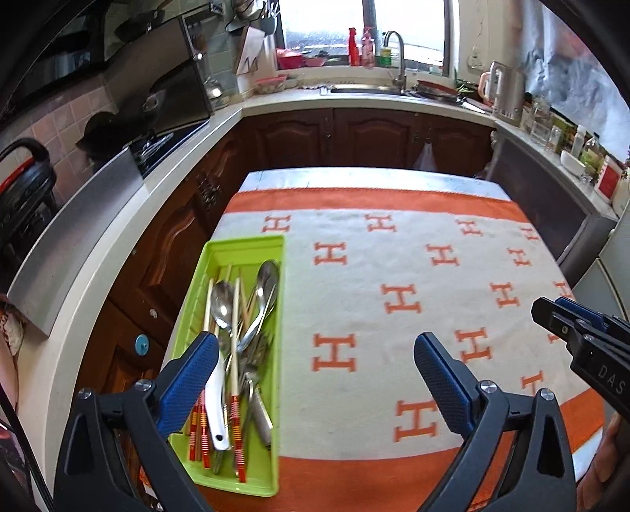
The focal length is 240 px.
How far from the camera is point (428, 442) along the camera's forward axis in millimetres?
178

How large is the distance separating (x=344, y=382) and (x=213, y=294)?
0.190 metres

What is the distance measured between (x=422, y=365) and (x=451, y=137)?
1.079 m

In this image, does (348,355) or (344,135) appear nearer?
(348,355)

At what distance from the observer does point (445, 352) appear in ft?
0.293

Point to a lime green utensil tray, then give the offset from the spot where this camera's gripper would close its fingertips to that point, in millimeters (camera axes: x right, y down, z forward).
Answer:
[272,251], offset (-58, -56, 204)

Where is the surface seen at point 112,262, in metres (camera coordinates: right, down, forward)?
(-0.295, -0.007, 0.265)

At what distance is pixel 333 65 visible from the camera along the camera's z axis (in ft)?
3.433

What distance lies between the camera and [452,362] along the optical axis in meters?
0.082

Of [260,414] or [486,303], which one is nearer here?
[260,414]

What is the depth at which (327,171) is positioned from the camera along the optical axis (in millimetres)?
533

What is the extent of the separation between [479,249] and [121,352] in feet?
2.043

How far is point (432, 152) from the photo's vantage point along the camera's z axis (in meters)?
0.874

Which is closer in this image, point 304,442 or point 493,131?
point 304,442

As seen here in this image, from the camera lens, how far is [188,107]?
66.0 centimetres

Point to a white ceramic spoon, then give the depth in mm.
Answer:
[216, 397], 208 mm

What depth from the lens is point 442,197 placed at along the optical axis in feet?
1.448

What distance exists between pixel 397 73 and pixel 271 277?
138.6cm

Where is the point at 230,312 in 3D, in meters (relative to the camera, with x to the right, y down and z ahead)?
(-0.100, 0.055, 0.276)
